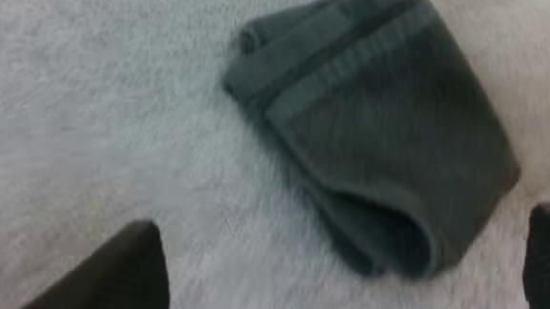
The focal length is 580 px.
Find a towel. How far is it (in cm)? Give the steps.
Pixel: (439, 176)
Endpoints: (301, 6), (466, 248)
Span in the image = sqrt((466 - 301)**2 + (248 - 6)**2) = 293 px
Real span ~ 15.7 cm
Depth = focal length * real span / span in the image = 580 * 15.7 / 293 = 31.1 cm
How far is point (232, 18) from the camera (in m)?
0.27
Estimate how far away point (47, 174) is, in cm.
21.2
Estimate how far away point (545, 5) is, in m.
0.40
